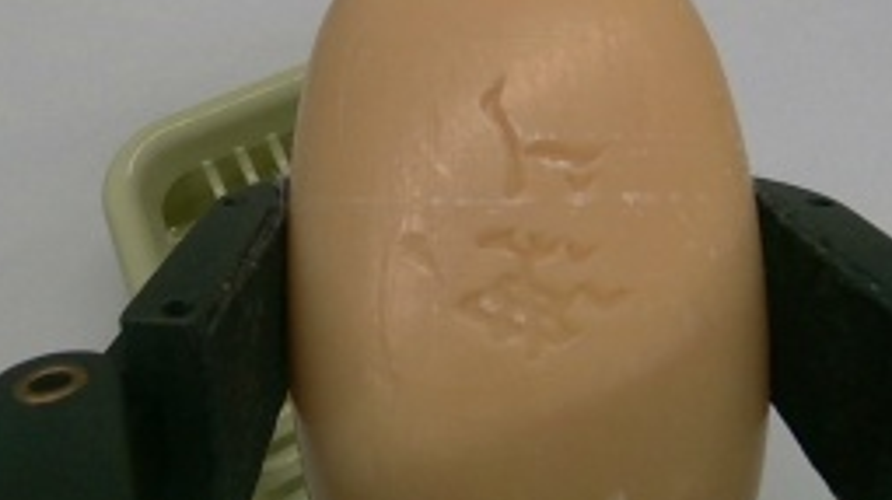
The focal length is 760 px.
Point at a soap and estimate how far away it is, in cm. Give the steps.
Location: (526, 302)
Endpoints: (292, 260), (760, 260)
Span in the image = 760 − 292 = 468 px
Real span ≈ 5.1 cm
Distance = focal length × real span / span in the image = 760 × 5.1 / 468 = 8.3 cm
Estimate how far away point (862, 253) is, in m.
0.077
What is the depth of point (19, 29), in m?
0.242
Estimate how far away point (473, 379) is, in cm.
7.4
